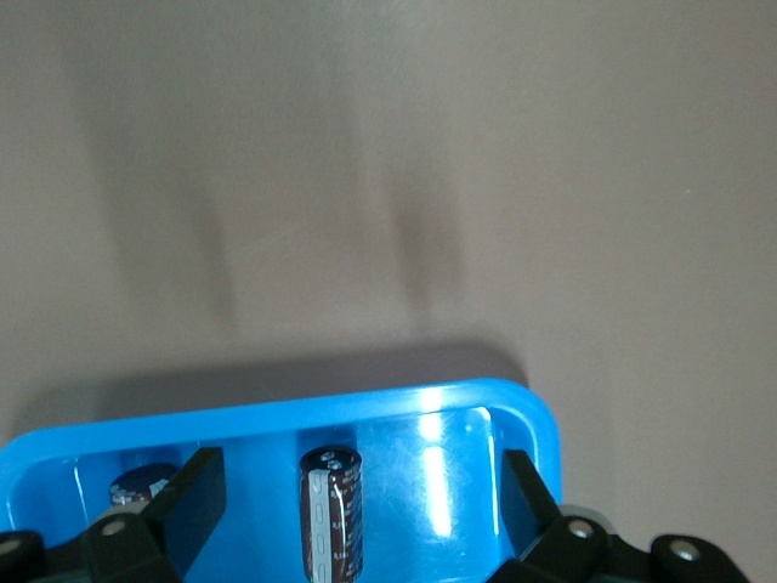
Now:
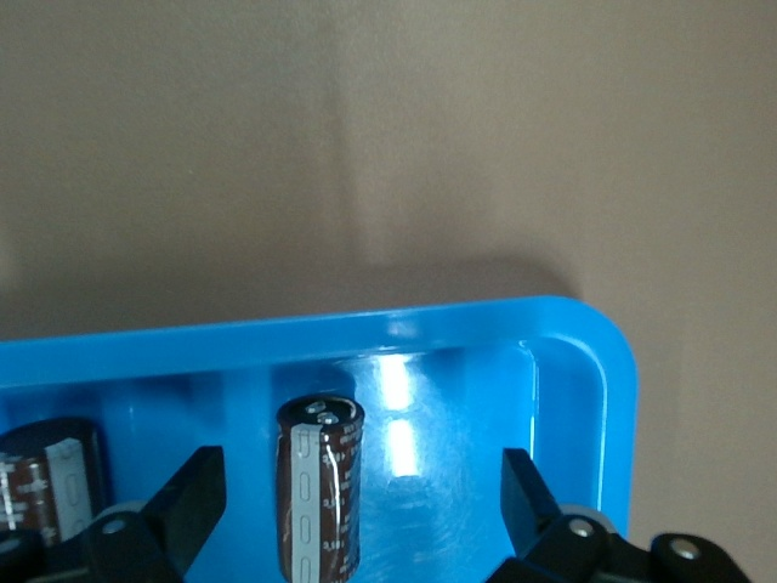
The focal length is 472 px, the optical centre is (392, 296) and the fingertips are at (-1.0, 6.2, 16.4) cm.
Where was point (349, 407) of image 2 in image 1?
[350, 456]
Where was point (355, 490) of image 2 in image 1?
[356, 516]
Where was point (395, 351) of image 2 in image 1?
[381, 418]
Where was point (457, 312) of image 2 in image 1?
[424, 390]
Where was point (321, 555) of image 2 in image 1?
[332, 563]
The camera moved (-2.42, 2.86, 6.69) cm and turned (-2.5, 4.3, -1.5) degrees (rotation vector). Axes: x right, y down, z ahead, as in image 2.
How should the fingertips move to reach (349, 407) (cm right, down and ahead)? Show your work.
Match in image 1: (350, 456)
Lens distortion: small
Without the rotation = (350, 456) rotated by (2.5, -4.3, 1.5) degrees = (311, 433)
Shift in x = 311 - 349 = -38 px
Pixels from centre = 311 - 392 = -81 px
Depth = (focal length × move right - pixels from centre × move ahead) / shift = (472 × (-2.42) - (-81) × 6.69) / (-38) = (-1142.24 - (-541.89)) / (-38) = -600.35 / (-38) = 15.8 cm
Right of the camera = (x - centre x) × depth / focal length = (349 - 392) × 15.8 / 472 = -1.4 cm
Down from the camera = (y - centre y) × depth / focal length = (407 - 296) × 15.8 / 472 = 3.7 cm
From the fingertips = (right, down, depth) - fingertips = (-1.4, 3.7, 15.8) - (-1.0, 6.2, 16.4) = (-0.4, -2.5, -0.6) cm
Would closing now pinch that exact spot? no
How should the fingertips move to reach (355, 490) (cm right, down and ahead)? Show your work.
Match in image 1: (356, 516)
Lens distortion: small
Without the rotation = (356, 516) rotated by (2.5, -4.3, 1.5) degrees = (316, 492)
Shift in x = 316 - 355 = -39 px
Pixels from centre = 316 - 392 = -76 px
Depth = (focal length × move right - pixels from centre × move ahead) / shift = (472 × (-2.42) - (-76) × 6.69) / (-39) = (-1142.24 - (-508.44)) / (-39) = -633.8 / (-39) = 16.3 cm
Right of the camera = (x - centre x) × depth / focal length = (355 - 392) × 16.3 / 472 = -1.3 cm
Down from the camera = (y - centre y) × depth / focal length = (490 - 296) × 16.3 / 472 = 6.7 cm
From the fingertips = (right, down, depth) - fingertips = (-1.3, 6.7, 16.3) - (-1.0, 6.2, 16.4) = (-0.3, 0.5, -0.1) cm
Would closing now pinch that exact spot? yes
